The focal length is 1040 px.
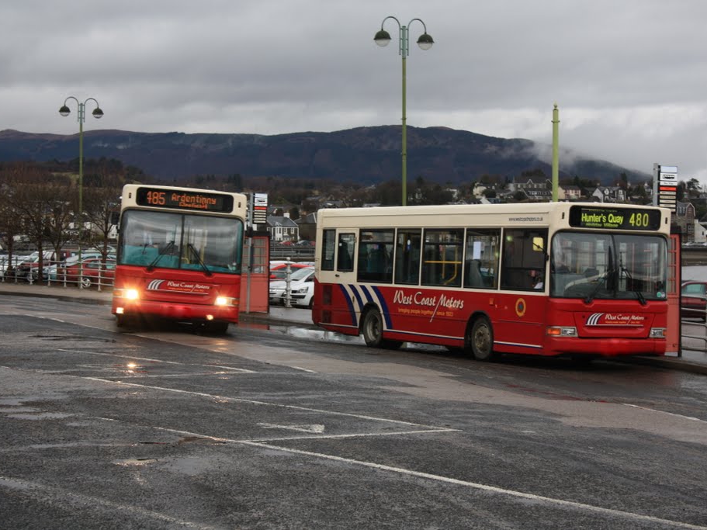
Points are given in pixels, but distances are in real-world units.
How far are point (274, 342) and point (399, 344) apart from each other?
304cm

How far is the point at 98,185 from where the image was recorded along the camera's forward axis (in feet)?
258

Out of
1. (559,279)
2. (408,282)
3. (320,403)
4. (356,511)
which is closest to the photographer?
(356,511)

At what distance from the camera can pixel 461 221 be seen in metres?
19.8

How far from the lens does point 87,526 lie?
6.23 metres

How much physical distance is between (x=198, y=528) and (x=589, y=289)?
41.8ft

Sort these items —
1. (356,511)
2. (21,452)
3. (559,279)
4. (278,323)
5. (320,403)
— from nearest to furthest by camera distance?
(356,511), (21,452), (320,403), (559,279), (278,323)

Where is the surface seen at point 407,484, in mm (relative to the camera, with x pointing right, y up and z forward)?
(389, -1597, 7594)

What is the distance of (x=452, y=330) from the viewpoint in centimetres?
1992

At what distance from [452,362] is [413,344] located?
6.30m

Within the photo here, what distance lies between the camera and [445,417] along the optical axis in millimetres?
11045

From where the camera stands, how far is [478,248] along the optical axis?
63.4 feet

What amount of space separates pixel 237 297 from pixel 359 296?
2.62 meters

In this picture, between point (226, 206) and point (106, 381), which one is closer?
point (106, 381)

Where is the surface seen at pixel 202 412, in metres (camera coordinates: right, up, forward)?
(-1.55, -1.51, 10.74)

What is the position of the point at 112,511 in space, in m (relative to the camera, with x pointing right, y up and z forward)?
(-1.52, -1.55, 6.58)

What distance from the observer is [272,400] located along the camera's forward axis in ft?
39.0

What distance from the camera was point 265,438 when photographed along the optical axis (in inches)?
367

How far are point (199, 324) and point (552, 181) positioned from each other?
32.1 ft

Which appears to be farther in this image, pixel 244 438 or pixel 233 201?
pixel 233 201

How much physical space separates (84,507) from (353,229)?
16.4 meters

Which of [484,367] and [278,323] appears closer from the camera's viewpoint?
[484,367]

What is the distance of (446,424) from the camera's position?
10584 mm
